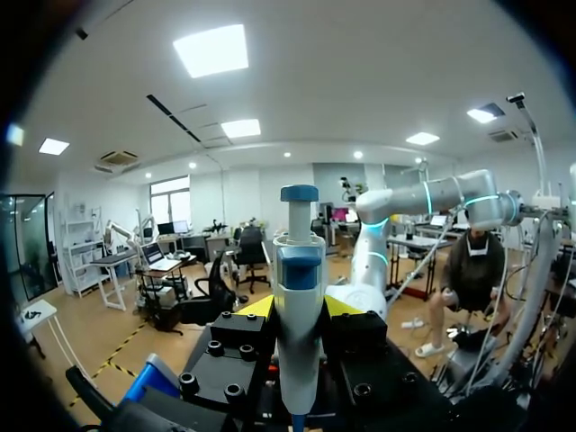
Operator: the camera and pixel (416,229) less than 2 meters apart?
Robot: No.
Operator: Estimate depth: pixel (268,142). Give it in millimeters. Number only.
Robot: 3572
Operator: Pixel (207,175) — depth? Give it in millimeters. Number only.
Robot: 5011
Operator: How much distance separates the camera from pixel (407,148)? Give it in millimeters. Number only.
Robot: 3999
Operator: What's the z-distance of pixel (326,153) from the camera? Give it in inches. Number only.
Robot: 175.9
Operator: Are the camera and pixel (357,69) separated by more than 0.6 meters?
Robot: Yes.
